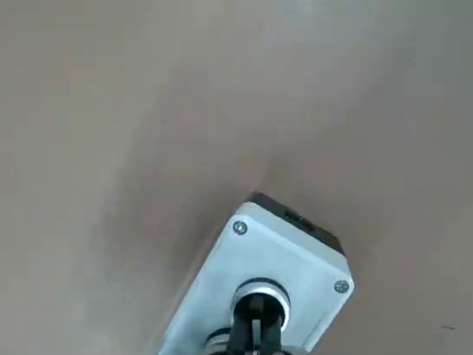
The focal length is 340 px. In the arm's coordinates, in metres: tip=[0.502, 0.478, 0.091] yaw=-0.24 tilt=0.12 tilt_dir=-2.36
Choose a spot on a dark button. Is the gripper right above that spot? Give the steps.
Dark button: pixel (260, 303)
Spot straight below the gripper: (274, 262)
Error right in the picture ~ 0.000 m
Error up in the picture ~ 0.011 m, ignoring height (the point only appears below the landing spot because of the viewpoint)
Picture right, in the arm's axes = (cos(yaw), sin(yaw)) = (cos(-0.24), sin(-0.24)) = (0.971, -0.238)
Picture up, in the arm's axes = (-sin(yaw), cos(yaw)) = (0.238, 0.971)
Move = error right * picture right + error up * picture up = 0.000 * (0.971, -0.238) + 0.011 * (0.238, 0.971) = (0.003, 0.011) m
New position = tip + move = (0.502, 0.478) + (0.003, 0.011) = (0.505, 0.489) m
Length of the move = sqrt(0.003**2 + 0.011**2) = 0.011 m
Lined up (within 0.02 m)? 0.011 < 0.02, so yes
